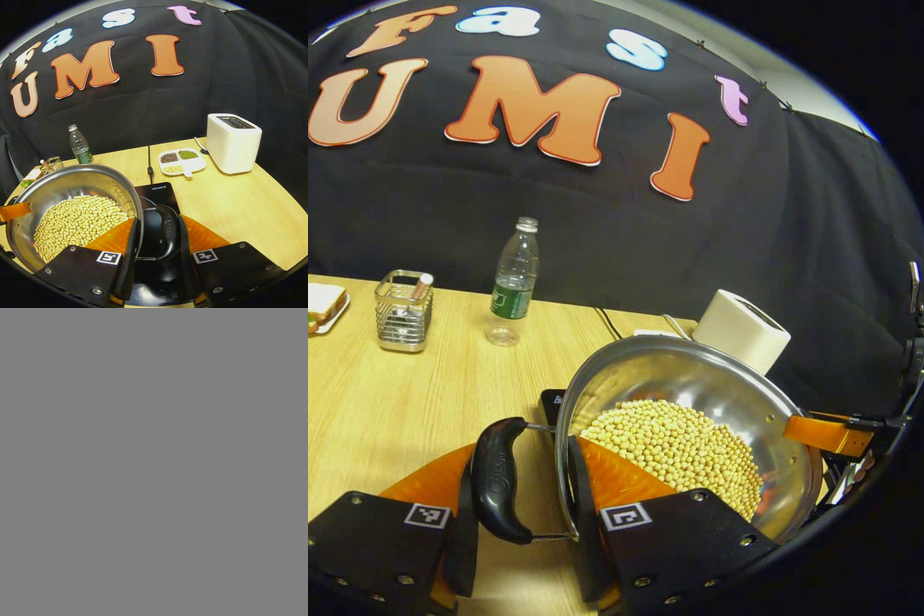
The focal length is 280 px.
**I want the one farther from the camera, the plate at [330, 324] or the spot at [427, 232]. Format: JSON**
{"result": "spot at [427, 232]"}

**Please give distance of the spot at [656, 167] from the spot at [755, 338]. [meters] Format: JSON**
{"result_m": 0.499}

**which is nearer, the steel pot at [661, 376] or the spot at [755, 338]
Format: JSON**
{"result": "steel pot at [661, 376]"}

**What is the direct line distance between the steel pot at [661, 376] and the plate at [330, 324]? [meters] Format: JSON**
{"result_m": 0.496}

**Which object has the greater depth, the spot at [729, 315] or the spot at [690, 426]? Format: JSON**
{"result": "spot at [729, 315]"}

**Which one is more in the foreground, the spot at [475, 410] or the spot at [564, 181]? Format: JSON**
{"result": "spot at [475, 410]"}

